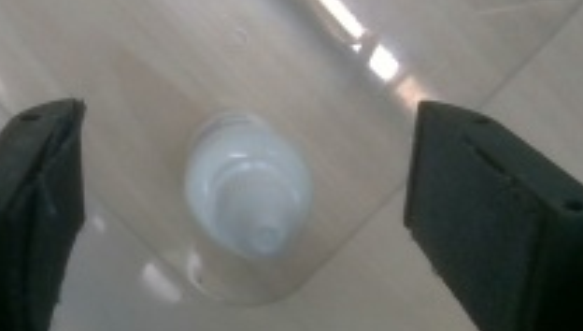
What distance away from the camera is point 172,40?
18.7 centimetres

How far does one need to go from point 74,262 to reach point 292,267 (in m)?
0.07

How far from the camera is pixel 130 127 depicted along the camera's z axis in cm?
19.0

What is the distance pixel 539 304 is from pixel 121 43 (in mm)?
143

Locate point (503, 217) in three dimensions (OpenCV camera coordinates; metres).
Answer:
(0.027, 0.006, 0.085)

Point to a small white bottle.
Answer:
[245,186]

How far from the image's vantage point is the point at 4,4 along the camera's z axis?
0.569ft

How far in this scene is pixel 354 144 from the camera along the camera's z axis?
206mm

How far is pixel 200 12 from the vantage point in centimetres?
18.6

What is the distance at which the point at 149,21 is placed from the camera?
0.603 ft

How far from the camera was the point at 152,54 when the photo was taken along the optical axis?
18.6 cm

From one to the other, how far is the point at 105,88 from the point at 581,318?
0.15 m

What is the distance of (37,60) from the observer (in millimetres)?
179

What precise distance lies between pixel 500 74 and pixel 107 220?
0.14 metres

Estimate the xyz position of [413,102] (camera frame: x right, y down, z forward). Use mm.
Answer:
(39, -21, 207)

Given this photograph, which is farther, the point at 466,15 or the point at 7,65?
the point at 466,15

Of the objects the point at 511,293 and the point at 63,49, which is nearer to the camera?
the point at 511,293

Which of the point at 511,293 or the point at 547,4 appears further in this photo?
the point at 547,4
